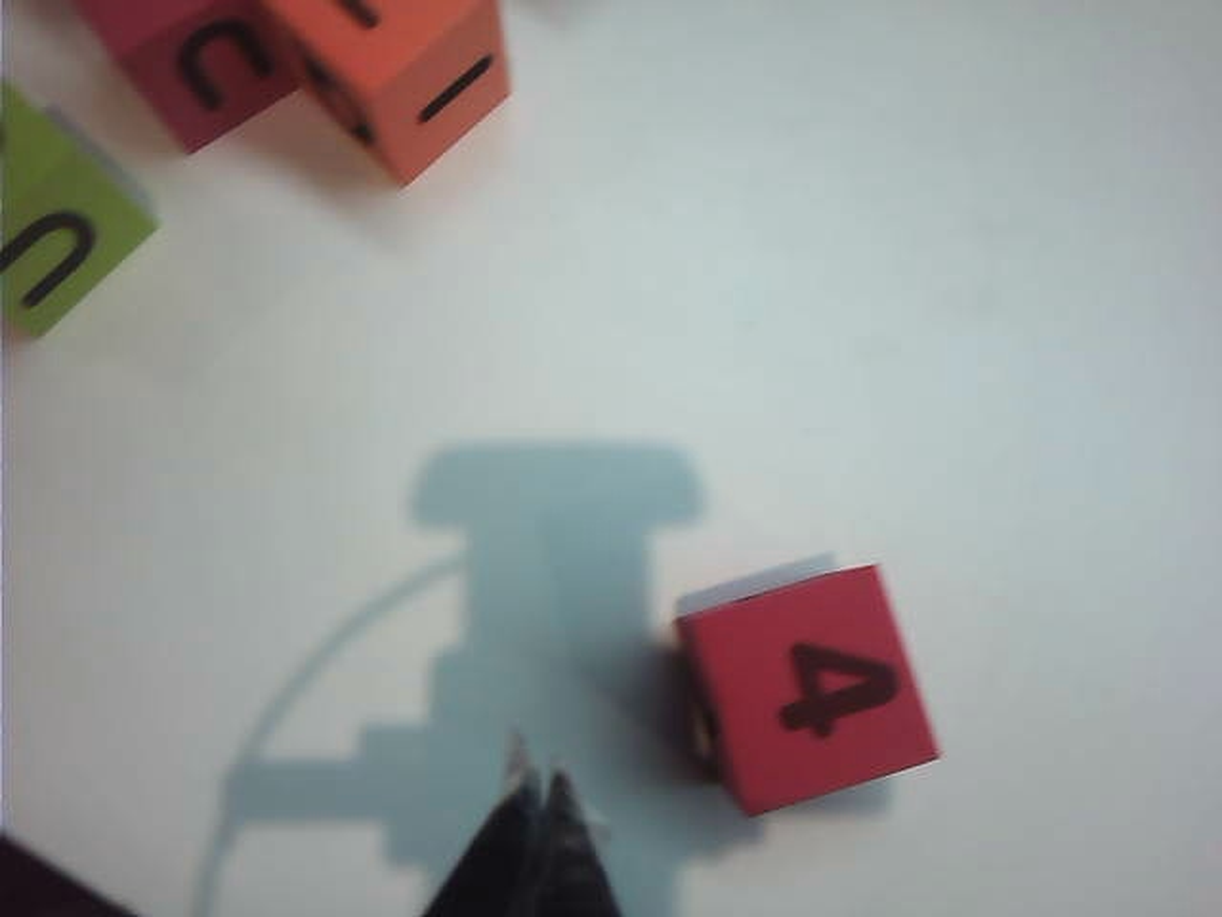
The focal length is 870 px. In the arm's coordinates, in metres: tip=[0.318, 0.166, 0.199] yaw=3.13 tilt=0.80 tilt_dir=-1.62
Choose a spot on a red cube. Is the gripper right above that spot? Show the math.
Red cube: at (804, 677)
Where the gripper would land: (572, 715)
Error right in the image ≈ 0.059 m
Error up in the image ≈ 0.013 m
Image right, in the arm's axes = (cos(yaw), sin(yaw)) = (cos(3.13), sin(3.13)) = (-1.000, 0.012)
Image up, in the arm's axes = (-sin(yaw), cos(yaw)) = (-0.012, -1.000)
Move = error right * image right + error up * image up = 0.059 * (-1.000, 0.012) + 0.013 * (-0.012, -1.000) = (-0.059, -0.012) m
New position = tip + move = (0.318, 0.166) + (-0.059, -0.012) = (0.259, 0.154) m
Length of the move = sqrt((-0.059)^2 + (-0.012)^2) = 0.060 m
Lined up (within 0.02 m)? 0.060 >= 0.02, so no
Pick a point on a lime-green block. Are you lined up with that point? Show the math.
Lime-green block: at (73, 224)
Where the gripper would land: (572, 715)
Error right in the image ≈ -0.152 m
Error up in the image ≈ 0.138 m
Image right, in the arm's axes = (cos(yaw), sin(yaw)) = (cos(3.13), sin(3.13)) = (-1.000, 0.012)
Image up, in the arm's axes = (-sin(yaw), cos(yaw)) = (-0.012, -1.000)
Move = error right * image right + error up * image up = -0.152 * (-1.000, 0.012) + 0.138 * (-0.012, -1.000) = (0.150, -0.140) m
New position = tip + move = (0.318, 0.166) + (0.150, -0.140) = (0.468, 0.026) m
Length of the move = sqrt(0.150^2 + (-0.140)^2) = 0.205 m
Lined up (within 0.02 m)? 0.205 >= 0.02, so no
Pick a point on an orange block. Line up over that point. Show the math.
Orange block: at (409, 71)
Where the gripper would land: (572, 715)
Error right in the image ≈ -0.052 m
Error up in the image ≈ 0.178 m
Image right, in the arm's axes = (cos(yaw), sin(yaw)) = (cos(3.13), sin(3.13)) = (-1.000, 0.012)
Image up, in the arm's axes = (-sin(yaw), cos(yaw)) = (-0.012, -1.000)
Move = error right * image right + error up * image up = -0.052 * (-1.000, 0.012) + 0.178 * (-0.012, -1.000) = (0.050, -0.179) m
New position = tip + move = (0.318, 0.166) + (0.050, -0.179) = (0.368, -0.013) m
Length of the move = sqrt(0.050^2 + (-0.179)^2) = 0.186 m
Lined up before the move (within 0.02 m)? 0.186 >= 0.02, so no
